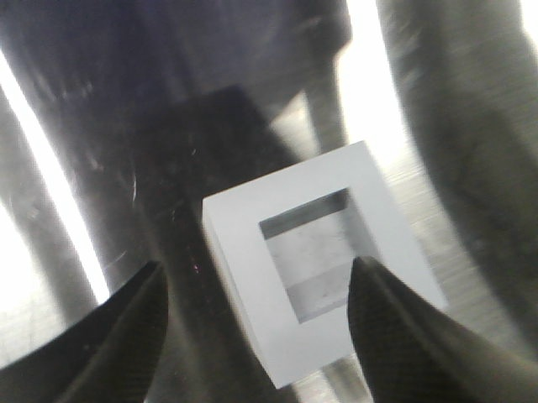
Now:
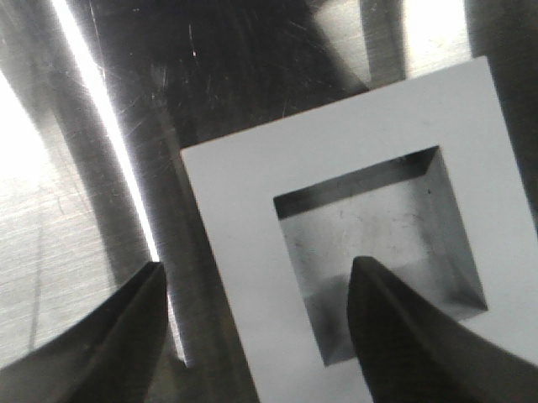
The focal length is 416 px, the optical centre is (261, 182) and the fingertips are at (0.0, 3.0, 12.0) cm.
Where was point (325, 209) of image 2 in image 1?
[290, 232]
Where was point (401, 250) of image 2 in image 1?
[339, 255]
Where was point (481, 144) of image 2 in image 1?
[371, 186]
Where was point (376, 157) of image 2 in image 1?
[313, 195]
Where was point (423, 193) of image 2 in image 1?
[346, 219]
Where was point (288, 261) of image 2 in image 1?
[273, 264]
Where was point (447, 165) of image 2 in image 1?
[356, 199]
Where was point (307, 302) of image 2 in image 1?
[287, 291]
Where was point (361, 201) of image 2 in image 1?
[311, 226]
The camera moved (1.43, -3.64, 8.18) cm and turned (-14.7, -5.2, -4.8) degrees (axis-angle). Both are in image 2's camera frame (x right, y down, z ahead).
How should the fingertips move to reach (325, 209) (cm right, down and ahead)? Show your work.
Match in image 1: (290, 232)
Lens distortion: small
Corrected for the turn = (290, 232) rotated by (14.7, 5.2, 4.8) degrees = (329, 129)
Disparity in y = 129 - 209 = -80 px
Pixels from centre = 129 - 182 = -53 px
Depth = (focal length * move down - pixels from centre * move ahead) / disparity = (416 * (-3.64) - (-53) * 8.18) / (-80) = (-1514.24 - (-433.54)) / (-80) = -1080.7 / (-80) = 13.5 cm
Right of the camera = (x - centre x) * depth / focal length = (325 - 261) * 13.5 / 416 = 2.1 cm
Down from the camera = (y - centre y) * depth / focal length = (209 - 182) * 13.5 / 416 = 0.9 cm
Offset = (right, down, depth) - fingertips = (2.1, 0.9, 13.5) - (0.0, 3.0, 12.0) = (2.1, -2.1, 1.5) cm
Would closing now pinch that exact spot? no
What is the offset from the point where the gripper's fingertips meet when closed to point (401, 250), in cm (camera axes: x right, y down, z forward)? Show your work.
Match in image 1: (339, 255)
Lens distortion: small
Corrected for the turn = (339, 255) rotated by (14.7, 5.2, 4.8) degrees = (376, 156)
Disparity in y = 156 - 250 = -94 px
Pixels from centre = 156 - 182 = -26 px
Depth = (focal length * move down - pixels from centre * move ahead) / disparity = (416 * (-3.64) - (-26) * 8.18) / (-94) = (-1514.24 - (-212.68)) / (-94) = -1301.56 / (-94) = 13.8 cm
Right of the camera = (x - centre x) * depth / focal length = (401 - 261) * 13.8 / 416 = 4.6 cm
Down from the camera = (y - centre y) * depth / focal length = (250 - 182) * 13.8 / 416 = 2.3 cm
Offset = (right, down, depth) - fingertips = (4.6, 2.3, 13.8) - (0.0, 3.0, 12.0) = (4.6, -0.7, 1.8) cm
Would closing now pinch that exact spot? no
